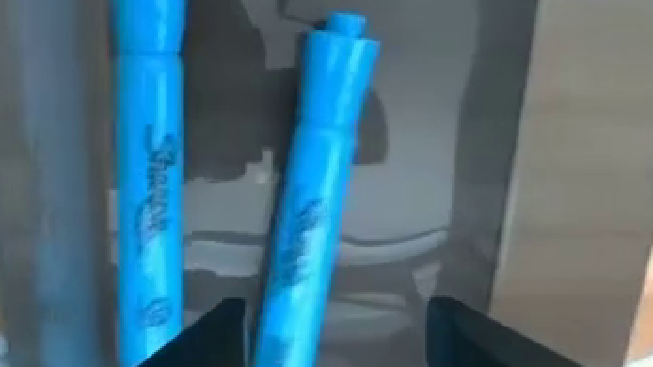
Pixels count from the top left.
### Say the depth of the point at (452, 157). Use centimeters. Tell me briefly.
The point at (452, 157) is at a depth of 19.0 cm.

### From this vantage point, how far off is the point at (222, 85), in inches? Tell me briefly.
Measured from the camera, the point at (222, 85) is 6.7 in away.

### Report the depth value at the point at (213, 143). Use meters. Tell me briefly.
The camera is separated from the point at (213, 143) by 0.173 m.

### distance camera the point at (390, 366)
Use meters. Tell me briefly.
Measured from the camera, the point at (390, 366) is 0.206 m away.

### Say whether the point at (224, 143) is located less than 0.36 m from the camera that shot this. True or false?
true

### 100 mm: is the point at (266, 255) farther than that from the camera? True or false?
true

